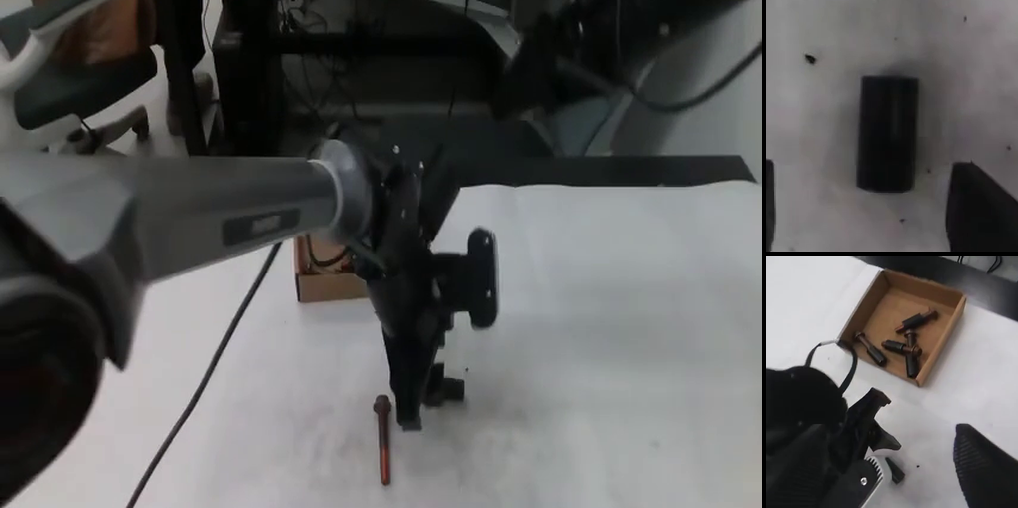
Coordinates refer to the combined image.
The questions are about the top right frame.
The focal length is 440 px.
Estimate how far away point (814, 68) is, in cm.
15.2
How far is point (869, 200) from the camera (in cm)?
14.8
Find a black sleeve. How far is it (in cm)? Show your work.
Position in the image: (887, 133)
Edge pixels: (884, 192), (891, 76)
Apparent size = sqrt((891 - 884)^2 + (192 - 76)^2) = 116 px
True size ≈ 3.5 cm
Depth = focal length * true size / apparent size = 440 * 3.5 / 116 = 13.3 cm
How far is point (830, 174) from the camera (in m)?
0.151
